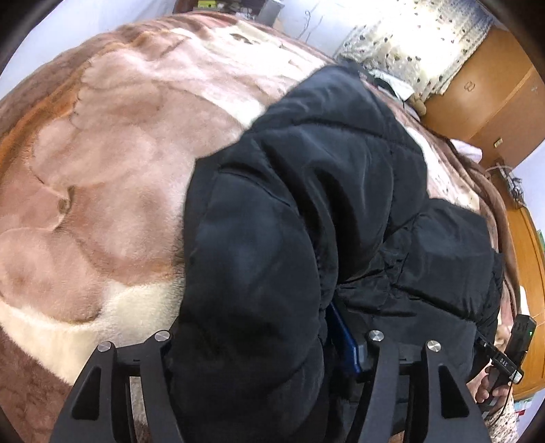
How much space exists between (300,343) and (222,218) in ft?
0.18

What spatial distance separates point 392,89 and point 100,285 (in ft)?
6.12

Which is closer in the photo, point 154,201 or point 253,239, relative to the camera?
point 253,239

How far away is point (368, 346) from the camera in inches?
2.63

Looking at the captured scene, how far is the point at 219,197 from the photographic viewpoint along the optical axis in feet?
0.28

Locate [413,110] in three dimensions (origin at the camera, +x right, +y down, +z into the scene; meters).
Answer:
(1.122, -0.920, 1.249)

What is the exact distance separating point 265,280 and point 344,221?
53 mm

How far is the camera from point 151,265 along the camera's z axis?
14.2 cm

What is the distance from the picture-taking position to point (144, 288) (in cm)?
13.3

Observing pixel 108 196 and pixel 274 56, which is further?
pixel 274 56

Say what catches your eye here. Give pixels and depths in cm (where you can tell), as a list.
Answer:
- black puffer jacket (306, 204): 9.0 cm
- wooden wardrobe (486, 101)

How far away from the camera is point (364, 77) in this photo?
3.994ft

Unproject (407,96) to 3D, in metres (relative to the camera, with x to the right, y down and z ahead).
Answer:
(1.052, -1.008, 1.198)

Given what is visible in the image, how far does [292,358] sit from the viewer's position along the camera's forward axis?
0.203 feet

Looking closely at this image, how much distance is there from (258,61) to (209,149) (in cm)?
38.5

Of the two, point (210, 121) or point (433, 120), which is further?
point (433, 120)

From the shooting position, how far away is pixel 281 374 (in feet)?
0.19

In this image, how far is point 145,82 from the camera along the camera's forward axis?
201mm
